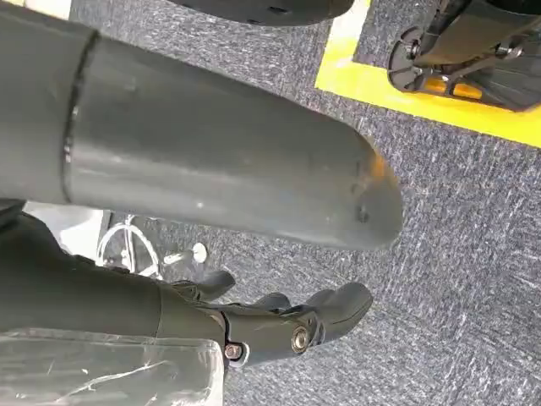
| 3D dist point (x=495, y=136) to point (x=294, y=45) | 409 millimetres |
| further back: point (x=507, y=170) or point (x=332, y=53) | point (x=332, y=53) |
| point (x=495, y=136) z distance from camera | 521 millimetres |
